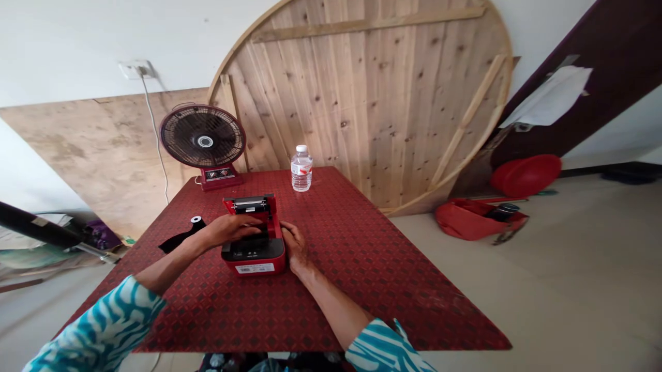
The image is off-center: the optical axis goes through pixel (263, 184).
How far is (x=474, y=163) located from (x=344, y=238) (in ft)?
6.230

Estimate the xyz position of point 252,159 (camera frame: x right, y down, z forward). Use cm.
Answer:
(-5.9, -18.2, 91.1)

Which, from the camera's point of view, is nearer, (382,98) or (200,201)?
(200,201)

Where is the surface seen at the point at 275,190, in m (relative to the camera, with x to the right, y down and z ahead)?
(0.047, 0.032, 0.650)

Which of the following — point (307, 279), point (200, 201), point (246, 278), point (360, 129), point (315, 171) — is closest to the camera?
point (307, 279)

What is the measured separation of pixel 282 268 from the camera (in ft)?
1.111

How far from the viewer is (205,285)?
0.346 m

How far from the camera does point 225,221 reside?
310 millimetres

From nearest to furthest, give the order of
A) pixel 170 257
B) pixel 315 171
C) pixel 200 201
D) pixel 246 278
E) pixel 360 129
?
pixel 170 257 < pixel 246 278 < pixel 200 201 < pixel 315 171 < pixel 360 129

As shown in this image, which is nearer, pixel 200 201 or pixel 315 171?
pixel 200 201

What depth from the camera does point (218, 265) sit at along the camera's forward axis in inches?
15.20

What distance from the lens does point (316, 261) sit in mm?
376

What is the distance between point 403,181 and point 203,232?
133.6 centimetres

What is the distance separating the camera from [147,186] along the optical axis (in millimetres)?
1028

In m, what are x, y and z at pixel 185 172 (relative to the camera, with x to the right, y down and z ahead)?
(-0.476, -0.093, 1.022)

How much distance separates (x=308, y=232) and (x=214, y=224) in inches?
10.67

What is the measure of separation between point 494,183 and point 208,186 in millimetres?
2530

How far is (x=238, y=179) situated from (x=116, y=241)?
132.8cm

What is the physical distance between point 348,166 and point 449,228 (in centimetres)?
105.9

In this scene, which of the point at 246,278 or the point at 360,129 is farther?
the point at 360,129

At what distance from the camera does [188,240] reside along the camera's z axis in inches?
11.29

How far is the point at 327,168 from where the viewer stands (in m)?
0.764

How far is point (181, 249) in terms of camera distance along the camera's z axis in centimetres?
27.3
